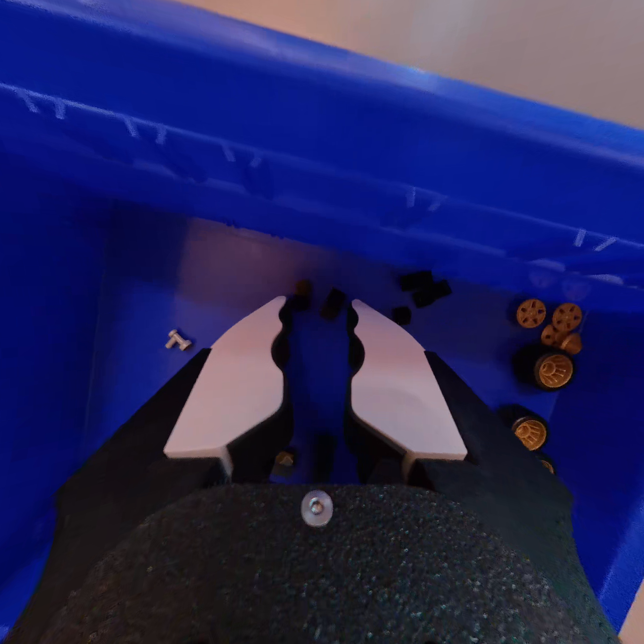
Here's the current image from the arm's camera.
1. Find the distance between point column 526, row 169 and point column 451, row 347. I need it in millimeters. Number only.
115
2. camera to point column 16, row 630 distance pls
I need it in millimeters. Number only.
39
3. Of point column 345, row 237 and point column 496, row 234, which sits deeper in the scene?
point column 345, row 237
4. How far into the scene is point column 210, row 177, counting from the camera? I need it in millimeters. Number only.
86
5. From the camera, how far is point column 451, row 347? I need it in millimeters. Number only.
154
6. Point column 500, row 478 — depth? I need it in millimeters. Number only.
58
